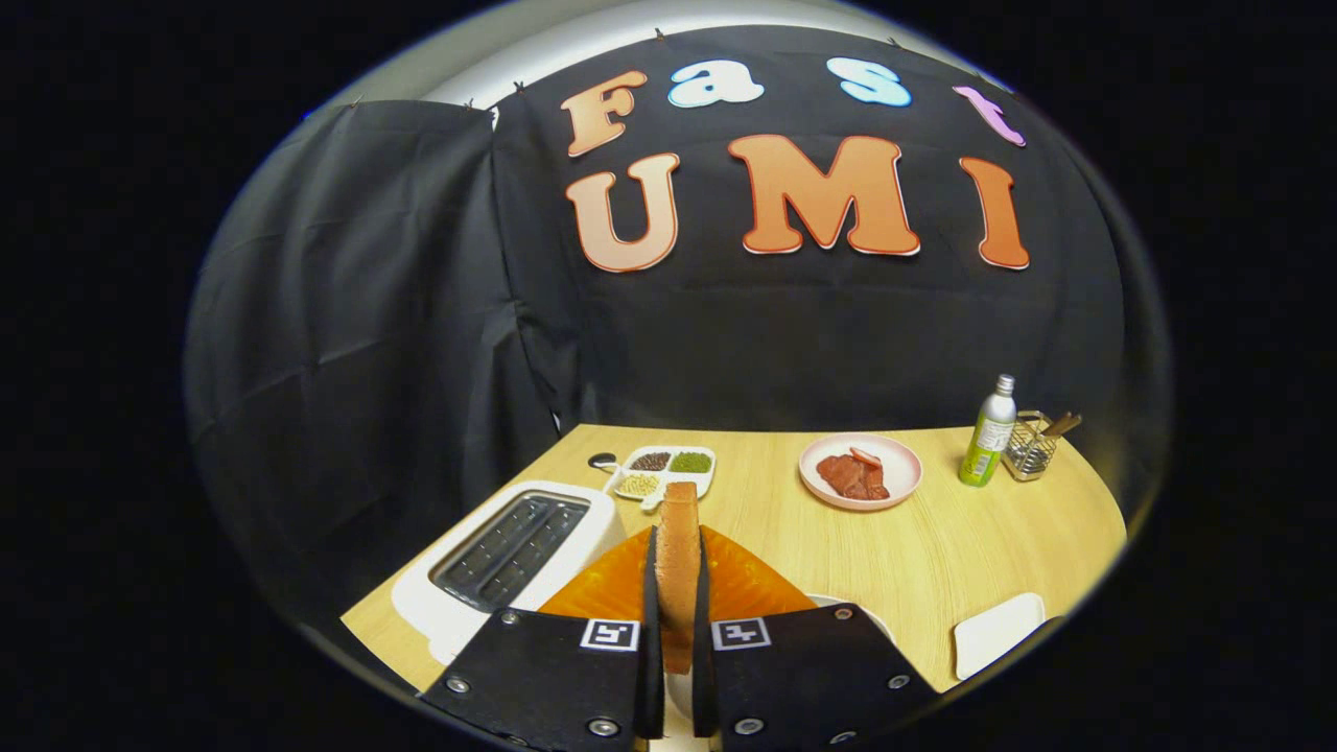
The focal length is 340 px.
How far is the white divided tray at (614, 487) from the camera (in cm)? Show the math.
Physical size ~ 16.7 cm
Edge pixels: (613, 473), (713, 473)
Size in pixels = 713 - 613 = 100 px
Distance from the camera = focal length * physical size / size in pixels = 340 * 16.7 / 100 = 56.8 cm
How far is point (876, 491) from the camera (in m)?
0.426
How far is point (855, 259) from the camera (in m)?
0.580
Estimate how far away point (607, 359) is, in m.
0.953
